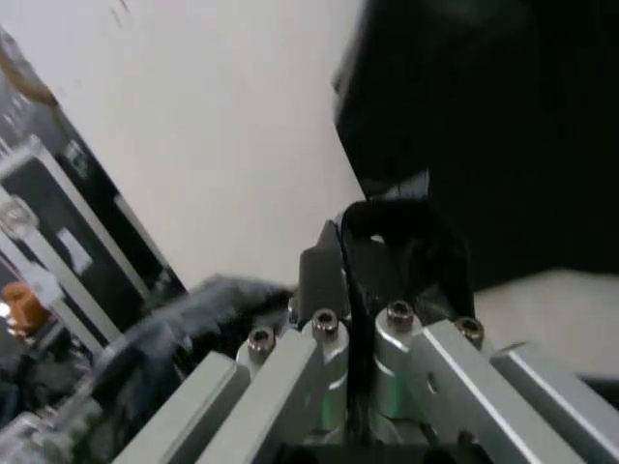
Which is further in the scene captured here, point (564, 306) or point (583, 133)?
point (564, 306)

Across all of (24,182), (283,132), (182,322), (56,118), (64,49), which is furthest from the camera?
(56,118)

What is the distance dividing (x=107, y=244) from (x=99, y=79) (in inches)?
25.19

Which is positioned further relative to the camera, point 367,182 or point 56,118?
point 56,118

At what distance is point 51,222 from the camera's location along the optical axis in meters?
0.98

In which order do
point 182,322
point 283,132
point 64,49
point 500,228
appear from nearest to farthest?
1. point 182,322
2. point 500,228
3. point 283,132
4. point 64,49

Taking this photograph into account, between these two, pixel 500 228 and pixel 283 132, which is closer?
pixel 500 228

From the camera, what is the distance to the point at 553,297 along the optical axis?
393 mm

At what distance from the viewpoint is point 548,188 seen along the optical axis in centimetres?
30.6

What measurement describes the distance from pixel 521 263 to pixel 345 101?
0.25 meters

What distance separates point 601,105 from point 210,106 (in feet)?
1.52

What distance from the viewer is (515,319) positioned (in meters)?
0.43

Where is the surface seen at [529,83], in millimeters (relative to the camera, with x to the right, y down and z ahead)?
(195, -98, 271)

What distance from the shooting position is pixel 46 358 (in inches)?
39.24

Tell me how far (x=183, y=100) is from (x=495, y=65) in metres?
0.44

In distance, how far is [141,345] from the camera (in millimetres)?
237

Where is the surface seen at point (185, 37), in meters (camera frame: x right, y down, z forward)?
(-0.174, -0.213, 0.452)

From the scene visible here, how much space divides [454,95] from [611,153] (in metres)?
0.13

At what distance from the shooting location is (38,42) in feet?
1.96

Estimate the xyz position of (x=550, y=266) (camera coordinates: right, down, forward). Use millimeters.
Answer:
(276, 27, 350)

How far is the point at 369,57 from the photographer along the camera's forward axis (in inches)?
12.66

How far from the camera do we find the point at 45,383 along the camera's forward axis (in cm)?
96.3

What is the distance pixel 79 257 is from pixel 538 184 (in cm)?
121.6
